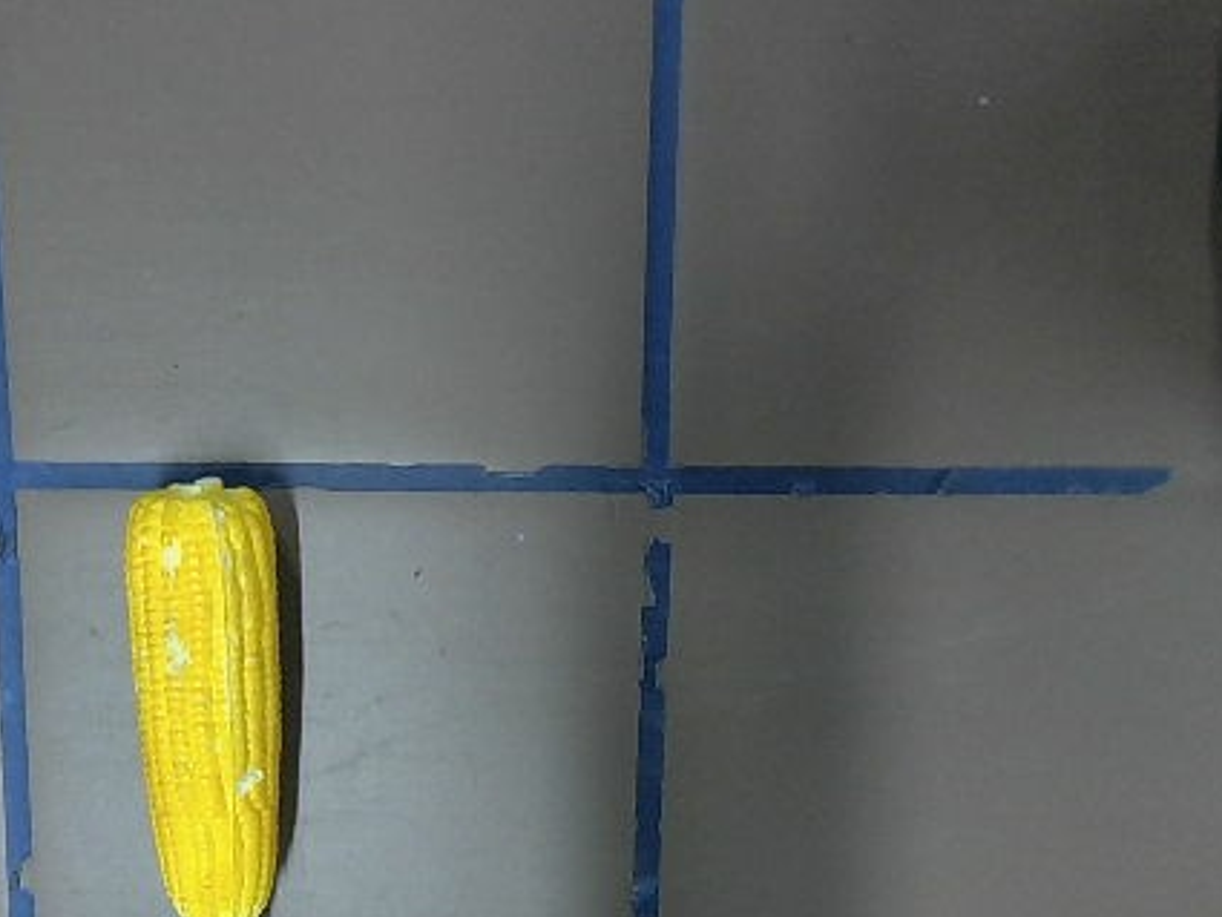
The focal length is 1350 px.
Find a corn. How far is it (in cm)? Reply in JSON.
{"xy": [205, 734], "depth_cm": 39.5}
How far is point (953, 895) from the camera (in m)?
0.448
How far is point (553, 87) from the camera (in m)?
0.393
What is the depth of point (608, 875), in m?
0.448
